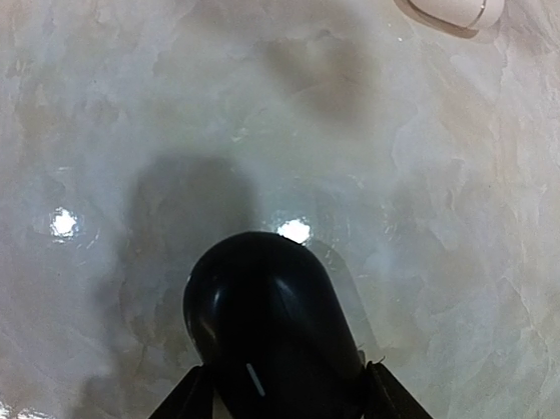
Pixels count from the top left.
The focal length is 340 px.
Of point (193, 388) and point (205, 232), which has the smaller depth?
Point (193, 388)
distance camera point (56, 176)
9.5 cm
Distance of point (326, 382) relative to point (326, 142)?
7.0 cm
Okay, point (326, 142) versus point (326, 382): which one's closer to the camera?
Point (326, 382)
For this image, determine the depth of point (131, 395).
9.3 cm
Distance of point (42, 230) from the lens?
9.4 cm
